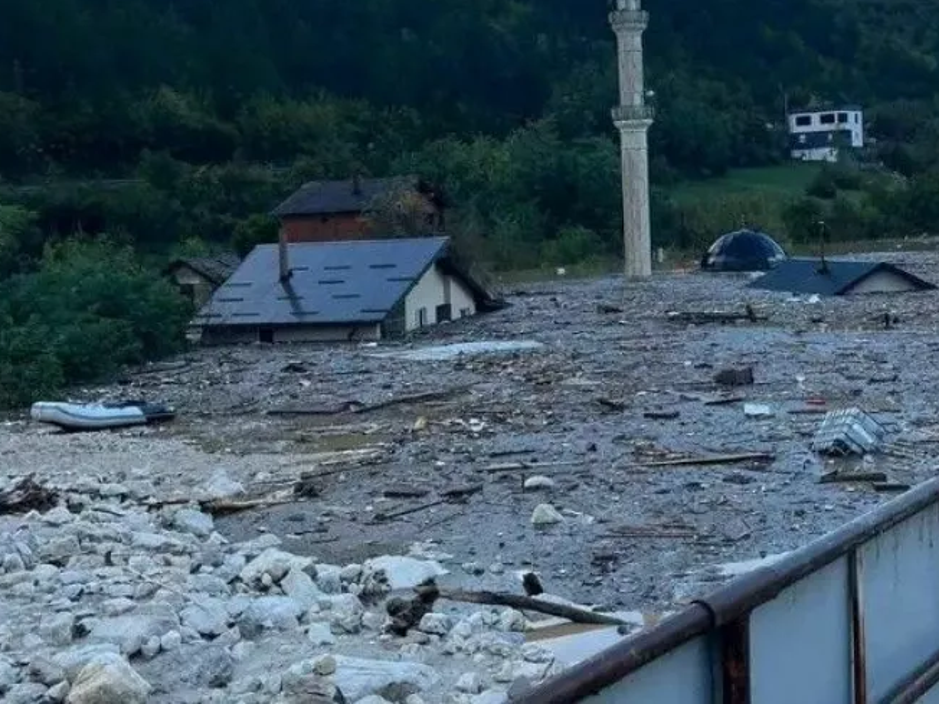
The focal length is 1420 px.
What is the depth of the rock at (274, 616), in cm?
807.0
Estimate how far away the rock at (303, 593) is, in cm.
866.4
